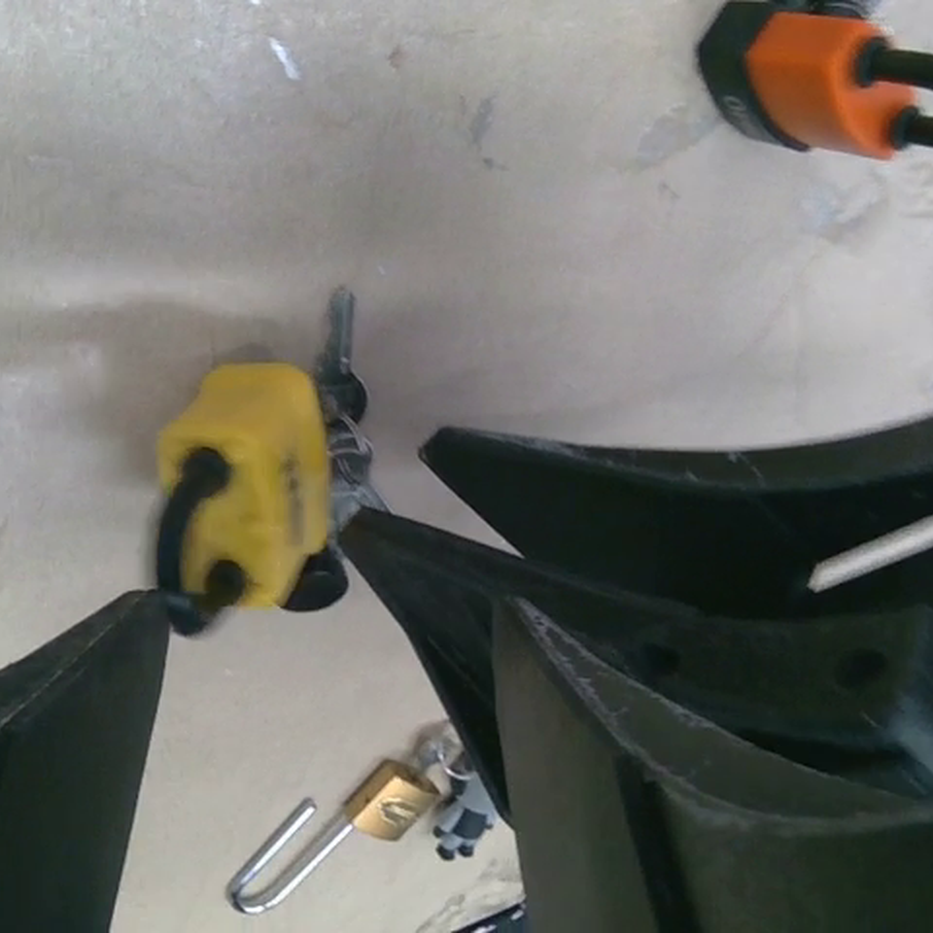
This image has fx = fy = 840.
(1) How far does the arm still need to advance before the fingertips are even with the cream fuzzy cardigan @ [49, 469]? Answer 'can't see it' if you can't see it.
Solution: can't see it
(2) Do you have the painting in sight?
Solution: No
(3) How far apart are the jaw tips and the orange padlock @ [829, 74]? Answer 'can't see it' if you can't see it.
Solution: 17.2 cm
